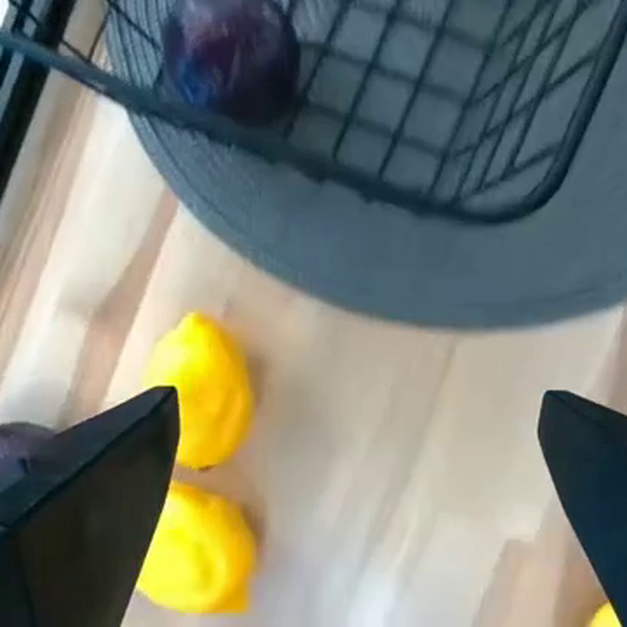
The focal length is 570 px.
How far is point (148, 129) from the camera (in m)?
0.29
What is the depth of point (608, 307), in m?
0.26
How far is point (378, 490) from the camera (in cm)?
27.3
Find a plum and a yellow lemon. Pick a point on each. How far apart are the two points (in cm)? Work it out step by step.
Plum: pixel (230, 37), depth ≈ 23.6 cm
Yellow lemon: pixel (199, 565), depth ≈ 24.5 cm
Difference across the image ≈ 22.7 cm
Depth difference = 24.5 - 23.6 = 0.9 cm
Straight-line distance = sqrt(difference across the image^2 + depth difference^2) = sqrt(22.7^2 + 0.9^2) = 22.7 cm
